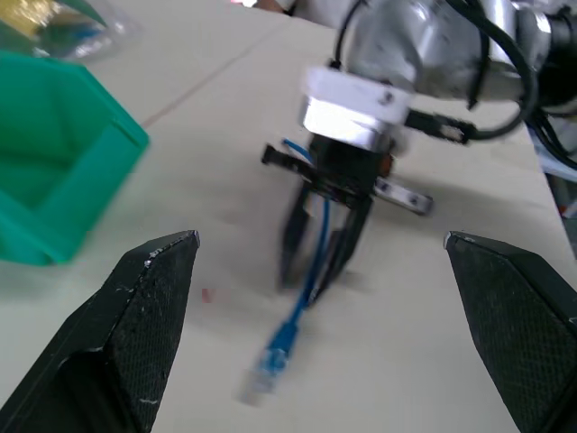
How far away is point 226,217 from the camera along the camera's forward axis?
0.848 ft

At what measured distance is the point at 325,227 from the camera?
0.823ft

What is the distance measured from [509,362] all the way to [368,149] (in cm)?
13.0

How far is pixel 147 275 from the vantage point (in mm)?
69

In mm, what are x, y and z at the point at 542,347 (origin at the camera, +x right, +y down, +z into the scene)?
(46, 23, 63)

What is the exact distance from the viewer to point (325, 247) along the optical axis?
242 mm

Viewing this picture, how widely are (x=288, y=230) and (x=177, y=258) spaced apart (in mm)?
146

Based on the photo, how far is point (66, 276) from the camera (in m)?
0.207

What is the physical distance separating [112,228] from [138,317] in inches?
7.82

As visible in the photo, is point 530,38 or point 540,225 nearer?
point 530,38

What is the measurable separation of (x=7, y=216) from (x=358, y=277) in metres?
0.195

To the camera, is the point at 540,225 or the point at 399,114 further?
the point at 540,225

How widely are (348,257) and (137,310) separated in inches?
6.71

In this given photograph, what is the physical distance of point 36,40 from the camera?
359 millimetres

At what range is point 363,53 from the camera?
20.2cm

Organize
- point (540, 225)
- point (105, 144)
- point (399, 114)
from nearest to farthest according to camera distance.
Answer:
1. point (399, 114)
2. point (105, 144)
3. point (540, 225)

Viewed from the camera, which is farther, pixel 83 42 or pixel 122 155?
pixel 83 42

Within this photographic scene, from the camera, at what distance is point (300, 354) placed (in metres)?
0.195

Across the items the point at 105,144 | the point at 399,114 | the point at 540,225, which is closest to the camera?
the point at 399,114

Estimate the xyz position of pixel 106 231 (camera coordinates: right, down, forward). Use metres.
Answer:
(-0.122, 0.009, 0.237)

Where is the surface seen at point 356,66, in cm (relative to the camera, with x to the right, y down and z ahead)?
(3.9, -8.7, 20.2)

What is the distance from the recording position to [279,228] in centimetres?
25.7
